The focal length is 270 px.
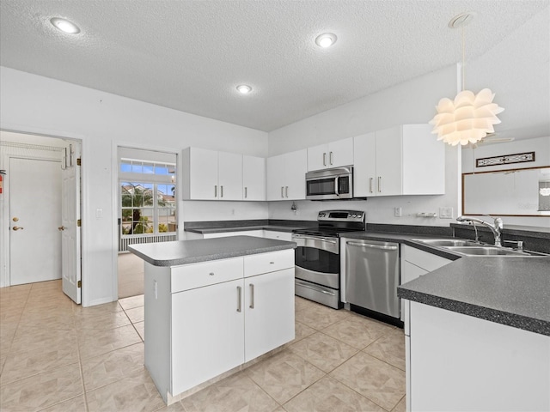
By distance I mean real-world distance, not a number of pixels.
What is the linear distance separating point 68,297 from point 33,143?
246cm

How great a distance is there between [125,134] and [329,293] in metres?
3.29

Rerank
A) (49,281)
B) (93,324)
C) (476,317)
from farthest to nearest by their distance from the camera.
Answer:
(49,281) > (93,324) > (476,317)

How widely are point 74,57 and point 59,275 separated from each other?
11.6 feet

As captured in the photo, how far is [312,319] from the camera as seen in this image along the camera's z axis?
286 cm

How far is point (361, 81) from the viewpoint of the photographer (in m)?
3.15

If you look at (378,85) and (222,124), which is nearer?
(378,85)

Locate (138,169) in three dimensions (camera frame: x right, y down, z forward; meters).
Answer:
(-3.55, -0.95, 7.07)

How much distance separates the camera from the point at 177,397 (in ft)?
5.44

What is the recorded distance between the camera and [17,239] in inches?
161

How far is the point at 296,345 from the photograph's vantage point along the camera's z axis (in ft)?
7.62

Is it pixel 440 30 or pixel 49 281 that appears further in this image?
pixel 49 281

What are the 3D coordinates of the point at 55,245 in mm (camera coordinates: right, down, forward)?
(-3555, 647, 4391)

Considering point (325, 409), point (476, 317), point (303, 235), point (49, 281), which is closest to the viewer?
point (476, 317)

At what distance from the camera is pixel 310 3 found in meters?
1.94

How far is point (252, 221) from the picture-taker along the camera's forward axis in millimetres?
4914

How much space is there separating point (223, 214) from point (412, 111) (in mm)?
3081

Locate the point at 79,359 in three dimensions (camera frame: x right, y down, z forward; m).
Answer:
(-1.52, 1.19, 2.11)

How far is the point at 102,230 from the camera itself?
337 cm

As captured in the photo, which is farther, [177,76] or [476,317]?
[177,76]

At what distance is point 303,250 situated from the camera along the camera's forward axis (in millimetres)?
3555

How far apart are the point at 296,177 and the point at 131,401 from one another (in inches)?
126

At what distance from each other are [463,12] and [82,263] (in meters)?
4.48
